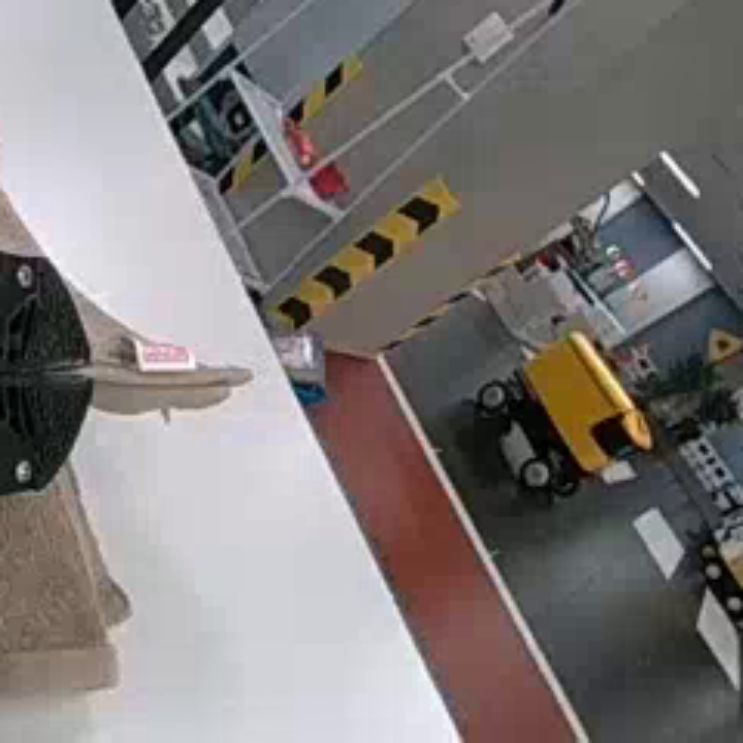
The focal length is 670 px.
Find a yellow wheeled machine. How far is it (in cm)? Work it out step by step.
Position in the image: (564, 410)
Opposite edges: (530, 360), (595, 473)
Size in pixels = sqrt((595 - 530)^2 + (473 - 360)^2) = 130 px
Physical size: about 74.0 cm
Distance from the camera = focal length * physical size / size in pixels = 670 * 74.0 / 130 = 381.4 cm
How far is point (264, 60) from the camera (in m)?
2.653
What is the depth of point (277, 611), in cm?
37.3
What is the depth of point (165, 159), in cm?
59.5
